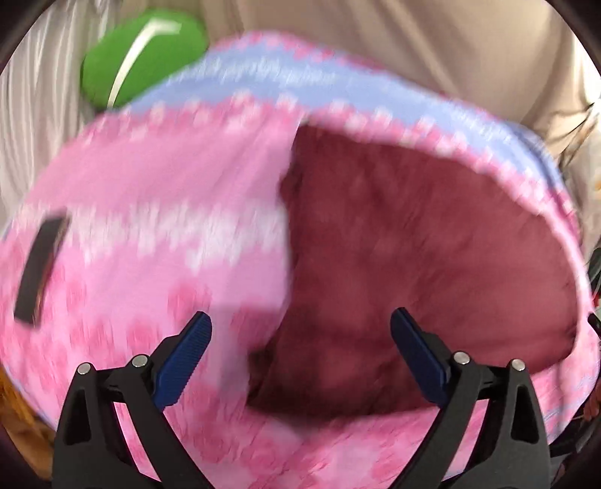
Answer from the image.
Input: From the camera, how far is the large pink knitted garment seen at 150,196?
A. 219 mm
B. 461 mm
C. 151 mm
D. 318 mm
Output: A
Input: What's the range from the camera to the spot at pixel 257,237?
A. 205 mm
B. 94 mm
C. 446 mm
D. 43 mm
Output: A
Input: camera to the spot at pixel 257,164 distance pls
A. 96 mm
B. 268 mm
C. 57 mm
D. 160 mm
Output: B
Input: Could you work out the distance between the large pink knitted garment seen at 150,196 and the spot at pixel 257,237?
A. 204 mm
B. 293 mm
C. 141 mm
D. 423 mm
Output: C
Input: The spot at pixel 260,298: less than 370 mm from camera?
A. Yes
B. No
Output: A
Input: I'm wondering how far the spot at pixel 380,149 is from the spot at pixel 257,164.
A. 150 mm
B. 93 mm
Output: A
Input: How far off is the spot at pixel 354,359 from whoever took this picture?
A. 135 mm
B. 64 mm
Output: A
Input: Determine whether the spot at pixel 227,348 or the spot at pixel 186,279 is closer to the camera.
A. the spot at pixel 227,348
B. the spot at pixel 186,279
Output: A
